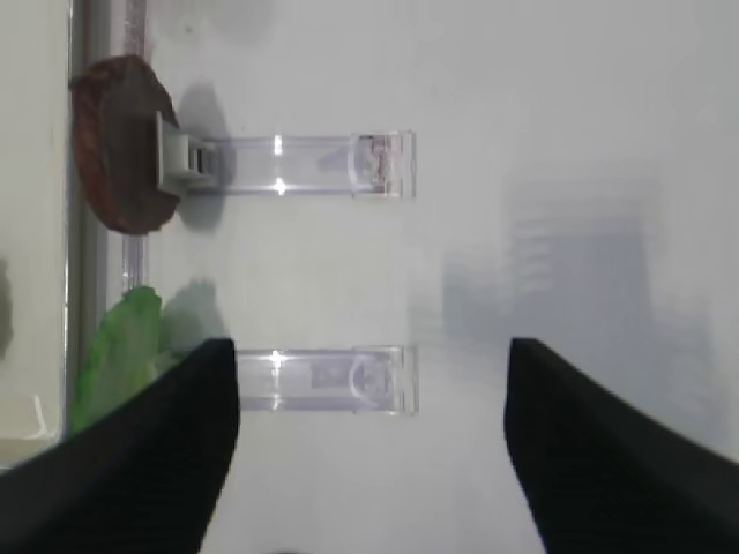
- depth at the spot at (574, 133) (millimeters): 328
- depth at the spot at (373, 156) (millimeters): 337
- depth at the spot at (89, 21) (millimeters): 348
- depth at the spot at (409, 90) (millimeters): 335
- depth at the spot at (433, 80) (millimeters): 334
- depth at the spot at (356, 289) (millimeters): 338
